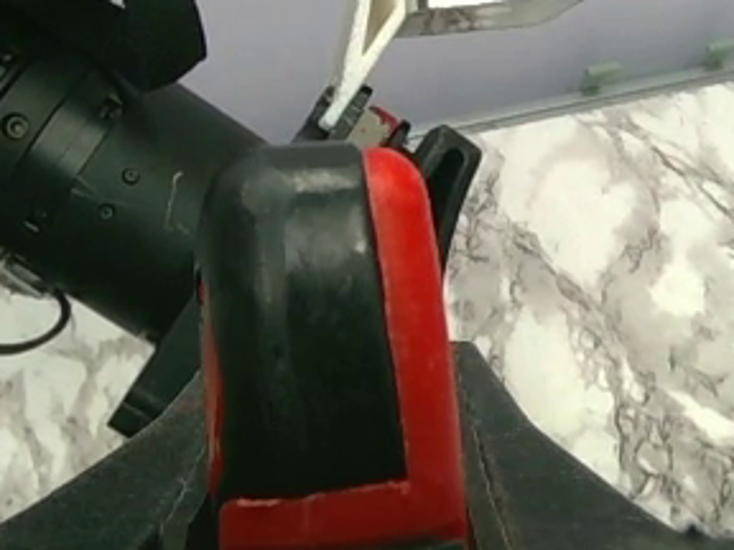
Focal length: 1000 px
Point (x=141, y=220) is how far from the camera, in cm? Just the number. 21.6
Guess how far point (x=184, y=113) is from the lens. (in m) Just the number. 0.226
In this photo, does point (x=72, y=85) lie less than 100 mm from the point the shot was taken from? No.
